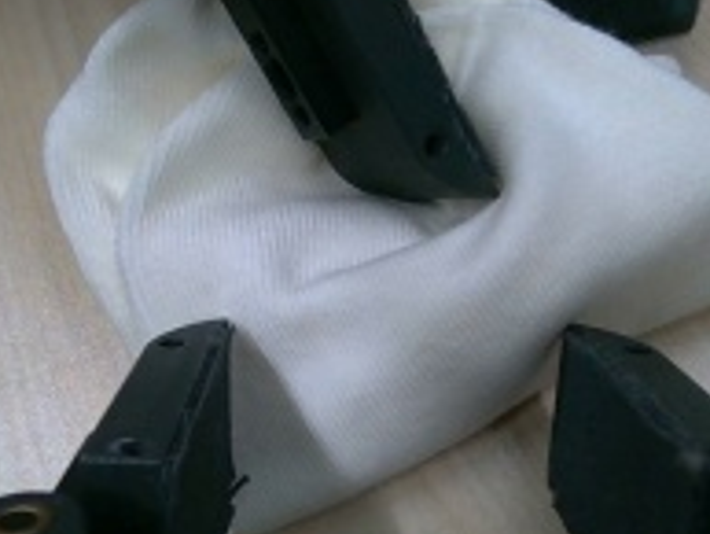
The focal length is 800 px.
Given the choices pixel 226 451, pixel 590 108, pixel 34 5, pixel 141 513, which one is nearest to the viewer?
pixel 141 513

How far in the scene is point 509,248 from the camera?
0.100 metres

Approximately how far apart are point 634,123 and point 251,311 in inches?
2.05

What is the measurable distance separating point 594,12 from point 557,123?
3.6cm

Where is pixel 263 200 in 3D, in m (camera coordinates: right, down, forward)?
(-0.012, -0.009, 0.106)

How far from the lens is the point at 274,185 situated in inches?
4.32

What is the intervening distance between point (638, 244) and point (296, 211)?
0.140 ft

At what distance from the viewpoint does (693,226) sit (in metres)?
0.093

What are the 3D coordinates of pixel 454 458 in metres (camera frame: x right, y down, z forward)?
(0.014, 0.027, 0.112)

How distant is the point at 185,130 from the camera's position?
0.106 m

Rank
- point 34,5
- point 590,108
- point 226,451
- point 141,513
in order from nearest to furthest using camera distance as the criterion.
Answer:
1. point 141,513
2. point 226,451
3. point 590,108
4. point 34,5

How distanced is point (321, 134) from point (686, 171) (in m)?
0.044

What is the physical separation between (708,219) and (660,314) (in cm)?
1.4

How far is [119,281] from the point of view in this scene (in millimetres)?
100

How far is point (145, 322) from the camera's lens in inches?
3.78

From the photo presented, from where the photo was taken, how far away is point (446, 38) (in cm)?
10.5

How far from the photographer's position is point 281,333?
3.58 inches

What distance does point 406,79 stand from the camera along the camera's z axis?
0.322 ft

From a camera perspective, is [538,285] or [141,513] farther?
[538,285]

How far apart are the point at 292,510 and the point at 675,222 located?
0.060 meters

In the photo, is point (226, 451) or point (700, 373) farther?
point (700, 373)

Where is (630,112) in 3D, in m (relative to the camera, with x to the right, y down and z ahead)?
(0.033, -0.018, 0.100)
